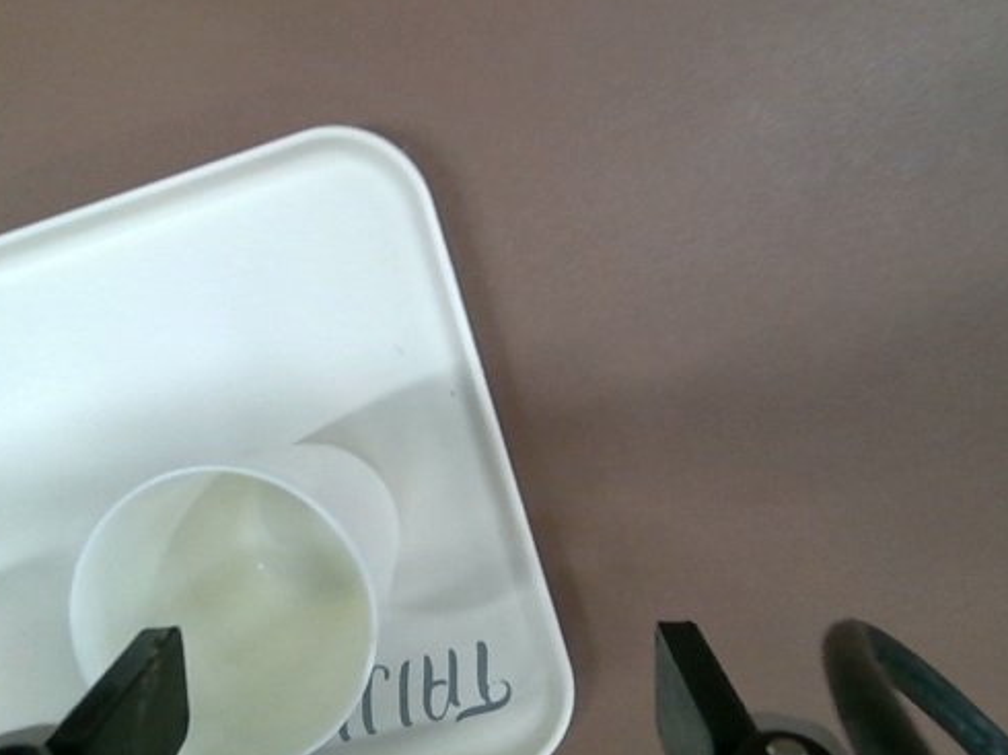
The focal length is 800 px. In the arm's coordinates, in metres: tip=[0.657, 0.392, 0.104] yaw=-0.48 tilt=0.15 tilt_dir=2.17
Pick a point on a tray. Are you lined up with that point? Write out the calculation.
Tray: at (254, 301)
Going straight down, the gripper lands at: (476, 512)
Offset right in the picture ≈ -0.074 m
Offset up in the picture ≈ 0.071 m
Picture right, in the arm's axes = (cos(yaw), sin(yaw)) = (cos(-0.48), sin(-0.48)) = (0.887, -0.462)
Picture up, in the arm's axes = (-sin(yaw), cos(yaw)) = (0.462, 0.887)
Move = offset right × picture right + offset up × picture up = -0.074 × (0.887, -0.462) + 0.071 × (0.462, 0.887) = (-0.033, 0.097) m
New position = tip + move = (0.657, 0.392) + (-0.033, 0.097) = (0.624, 0.489) m
Distance to move = √((-0.033)² + 0.097²) = 0.102 m
Lined up (within 0.02 m)? 0.102 ≥ 0.02, so no
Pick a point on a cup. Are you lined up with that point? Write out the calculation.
Cup: at (264, 554)
Going straight down, the gripper lands at: (476, 512)
Offset right in the picture ≈ -0.073 m
Offset up in the picture ≈ -0.016 m
Picture right, in the arm's axes = (cos(yaw), sin(yaw)) = (cos(-0.48), sin(-0.48)) = (0.887, -0.462)
Picture up, in the arm's axes = (-sin(yaw), cos(yaw)) = (0.462, 0.887)
Move = offset right × picture right + offset up × picture up = -0.073 × (0.887, -0.462) + (-0.016) × (0.462, 0.887) = (-0.072, 0.020) m
New position = tip + move = (0.657, 0.392) + (-0.072, 0.020) = (0.585, 0.412) m
Distance to move = √((-0.072)² + 0.020²) = 0.075 m
Lined up (within 0.02 m)? 0.075 ≥ 0.02, so no
